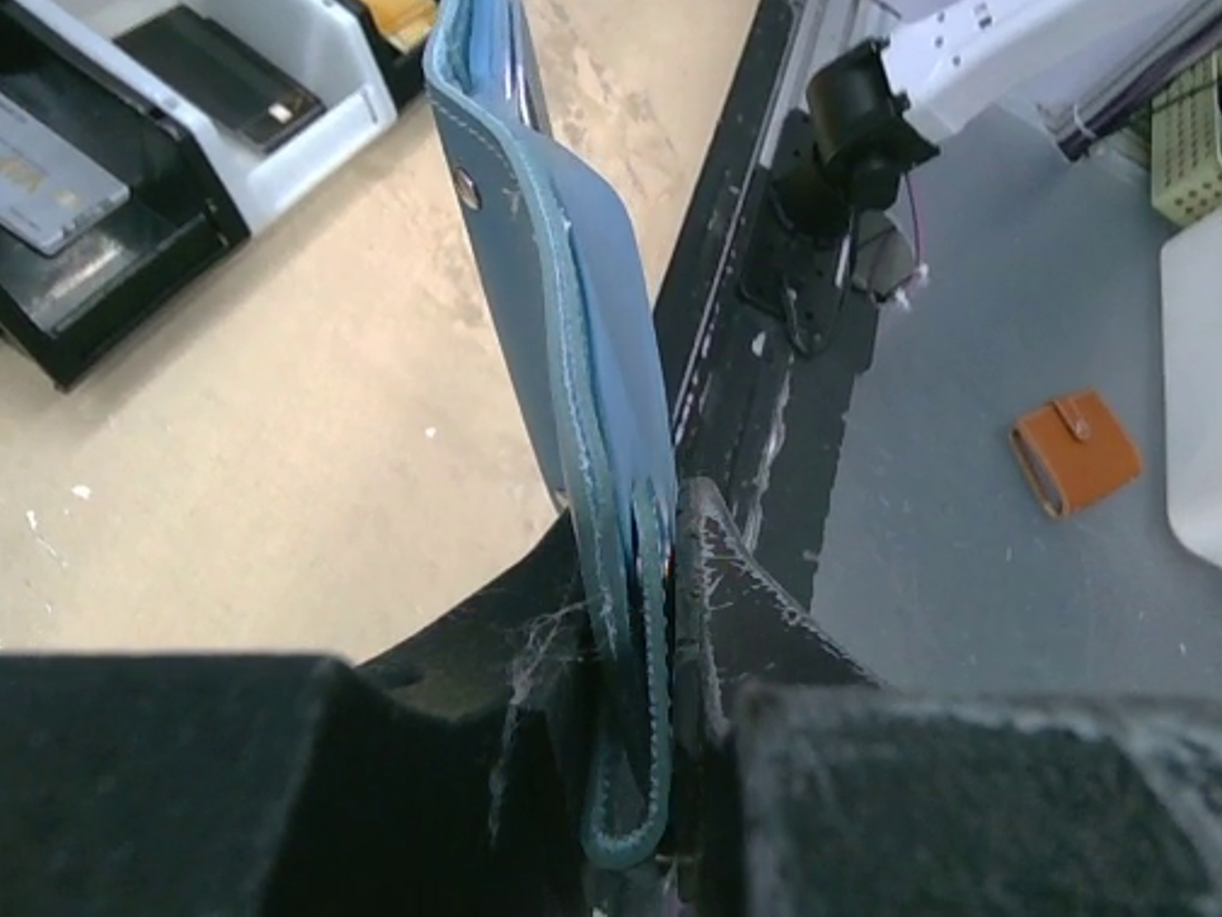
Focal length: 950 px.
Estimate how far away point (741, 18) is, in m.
0.803
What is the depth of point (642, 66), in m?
0.722
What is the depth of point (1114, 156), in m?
0.948
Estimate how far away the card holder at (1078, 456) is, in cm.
68.9
